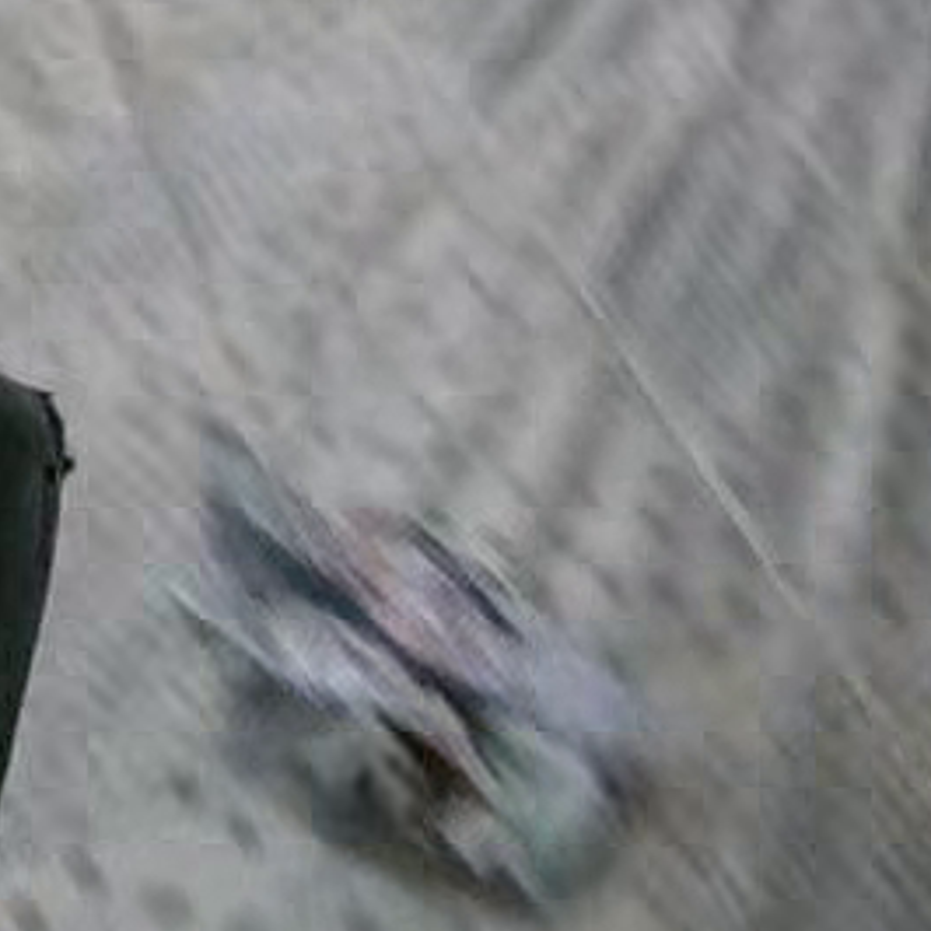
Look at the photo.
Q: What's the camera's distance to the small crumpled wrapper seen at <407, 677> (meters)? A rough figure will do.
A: 0.27 m
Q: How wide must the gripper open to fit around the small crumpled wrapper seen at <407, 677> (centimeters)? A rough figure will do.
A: 6 cm
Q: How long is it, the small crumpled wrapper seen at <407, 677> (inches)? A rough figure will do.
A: 4 in
